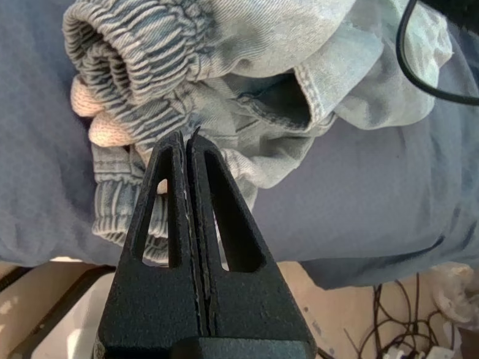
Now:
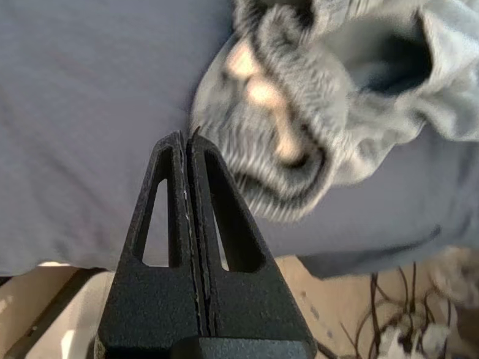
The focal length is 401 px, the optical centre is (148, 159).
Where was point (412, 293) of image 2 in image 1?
[415, 313]
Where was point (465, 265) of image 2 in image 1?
[468, 287]
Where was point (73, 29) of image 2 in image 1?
hidden
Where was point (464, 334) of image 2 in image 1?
[467, 358]
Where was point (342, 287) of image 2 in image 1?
[344, 303]
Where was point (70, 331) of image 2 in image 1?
[77, 330]
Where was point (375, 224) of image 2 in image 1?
[380, 229]
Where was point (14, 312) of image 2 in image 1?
[20, 313]
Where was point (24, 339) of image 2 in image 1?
[31, 337]
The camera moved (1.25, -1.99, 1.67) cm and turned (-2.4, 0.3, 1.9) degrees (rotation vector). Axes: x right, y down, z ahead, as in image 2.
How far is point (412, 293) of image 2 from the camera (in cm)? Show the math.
Same point in image 1: (415, 313)
Lens distortion: small
Without the rotation = (415, 313) rotated by (2.4, -0.3, -1.9) degrees = (413, 285)
Disparity in y = 285 − 293 = -8 px, too small to triangulate
Depth ≈ 123.9 cm
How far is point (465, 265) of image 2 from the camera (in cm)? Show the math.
Same point in image 1: (468, 287)
Lens distortion: small
Without the rotation = (468, 287) rotated by (2.4, -0.3, -1.9) degrees = (465, 258)
Disparity in y = 258 − 265 = -7 px, too small to triangulate
Depth ≈ 129.2 cm
